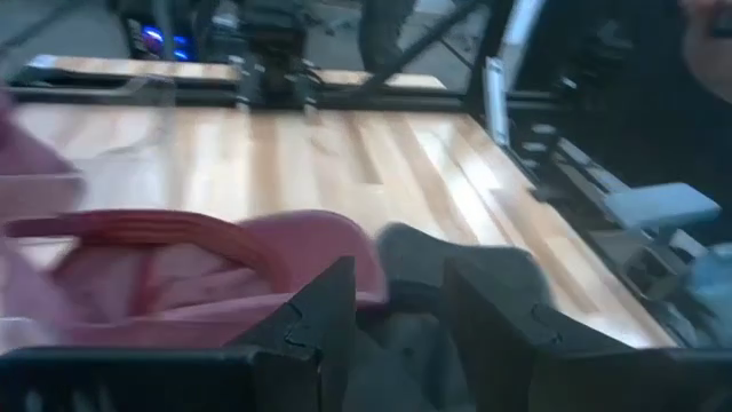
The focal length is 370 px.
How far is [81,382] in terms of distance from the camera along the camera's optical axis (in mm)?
36

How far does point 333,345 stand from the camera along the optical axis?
0.07 m

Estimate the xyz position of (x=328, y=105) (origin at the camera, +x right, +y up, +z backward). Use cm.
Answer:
(-6.9, 18.1, -64.5)

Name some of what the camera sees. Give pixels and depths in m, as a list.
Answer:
- maroon cap [173,263]: 0.348 m

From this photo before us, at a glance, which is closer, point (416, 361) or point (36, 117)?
point (416, 361)

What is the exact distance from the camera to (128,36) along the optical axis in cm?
211.8

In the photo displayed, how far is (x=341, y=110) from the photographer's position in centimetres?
65.3

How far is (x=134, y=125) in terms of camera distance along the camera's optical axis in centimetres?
53.1

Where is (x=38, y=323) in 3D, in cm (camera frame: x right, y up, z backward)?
(-16.9, -5.8, -18.8)

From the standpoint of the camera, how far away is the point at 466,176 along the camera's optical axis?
1.776 ft

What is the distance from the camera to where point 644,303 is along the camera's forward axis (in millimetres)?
386

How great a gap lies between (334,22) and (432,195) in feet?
11.93

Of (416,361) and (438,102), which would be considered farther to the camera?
(438,102)

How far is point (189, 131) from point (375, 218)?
31.2cm

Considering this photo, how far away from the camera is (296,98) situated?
61.9cm

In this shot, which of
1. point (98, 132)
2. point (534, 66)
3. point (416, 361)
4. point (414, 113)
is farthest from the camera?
point (534, 66)

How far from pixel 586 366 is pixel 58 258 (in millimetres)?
424

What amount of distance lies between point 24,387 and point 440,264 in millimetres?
364
